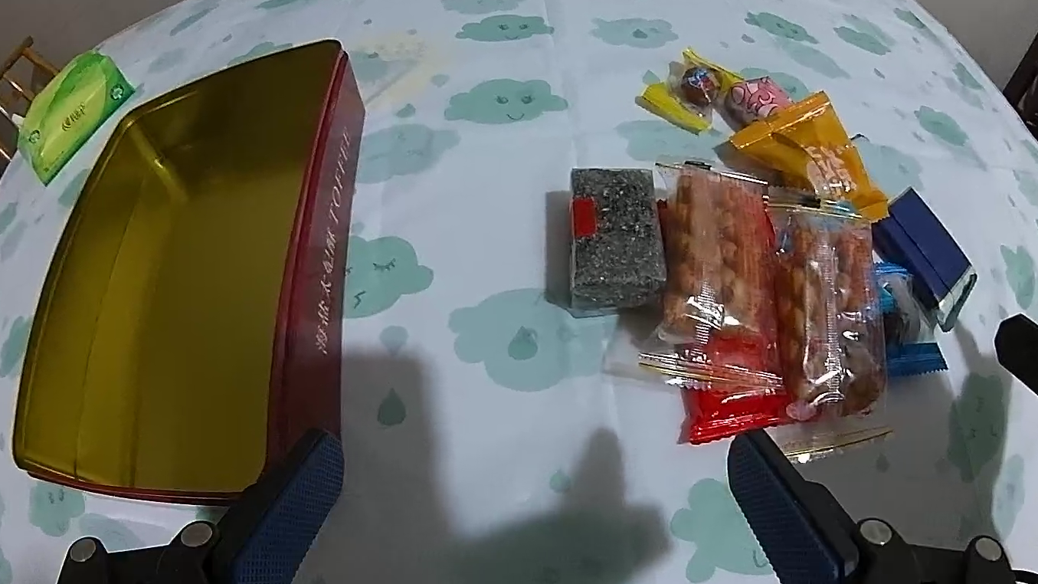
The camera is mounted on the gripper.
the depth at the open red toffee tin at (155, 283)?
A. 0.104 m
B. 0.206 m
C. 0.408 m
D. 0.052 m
B

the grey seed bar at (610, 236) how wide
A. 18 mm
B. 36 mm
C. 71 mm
B

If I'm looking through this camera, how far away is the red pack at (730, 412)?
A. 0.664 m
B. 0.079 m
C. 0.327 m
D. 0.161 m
D

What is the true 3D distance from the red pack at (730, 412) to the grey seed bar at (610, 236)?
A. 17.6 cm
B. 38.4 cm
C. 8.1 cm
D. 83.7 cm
C

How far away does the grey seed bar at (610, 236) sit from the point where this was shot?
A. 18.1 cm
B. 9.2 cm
A

